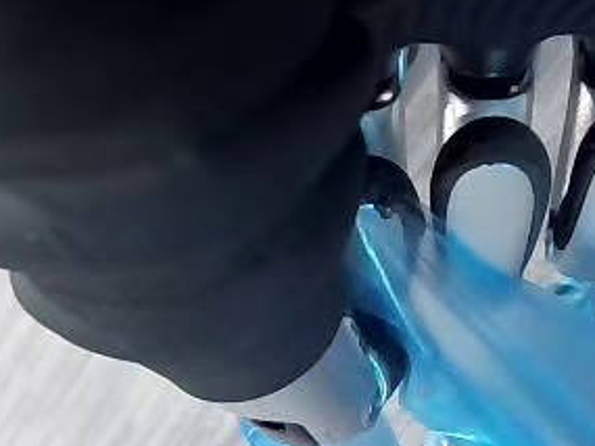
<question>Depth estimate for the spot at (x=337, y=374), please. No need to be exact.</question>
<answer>Approx. 11 centimeters.</answer>
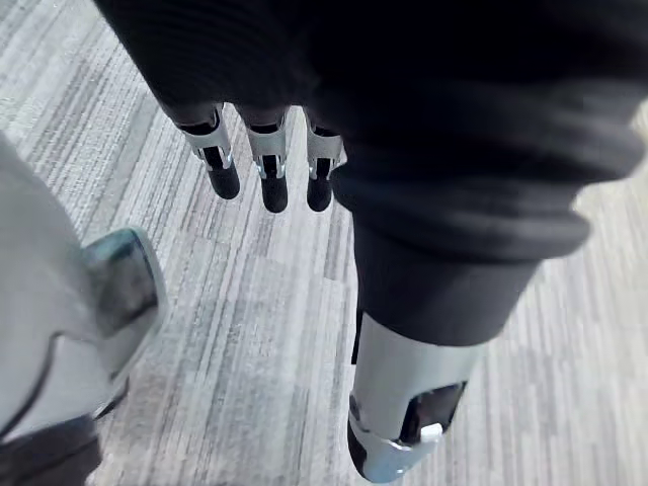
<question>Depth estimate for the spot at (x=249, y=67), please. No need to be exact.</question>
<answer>Approx. 7 centimeters.</answer>
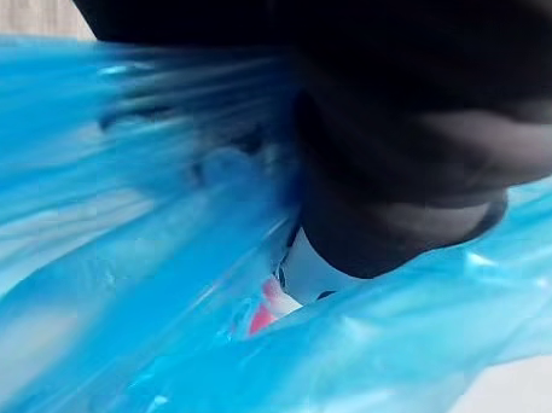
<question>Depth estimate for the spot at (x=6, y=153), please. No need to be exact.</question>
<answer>Approx. 9 centimeters.</answer>
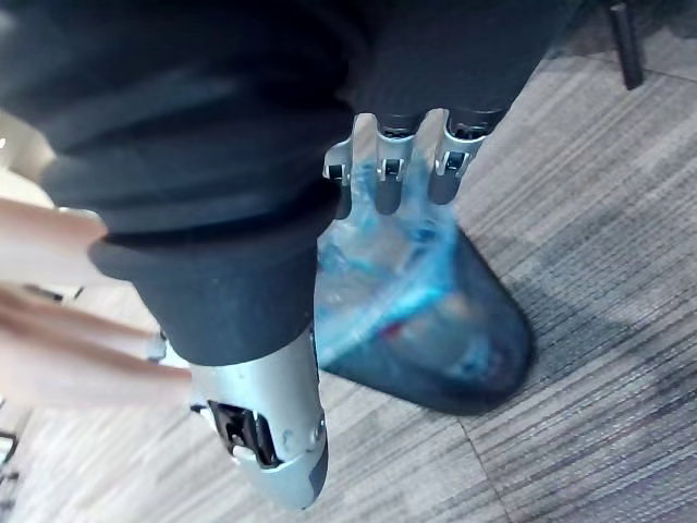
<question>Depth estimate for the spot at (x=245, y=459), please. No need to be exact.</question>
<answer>Approx. 9 centimeters.</answer>
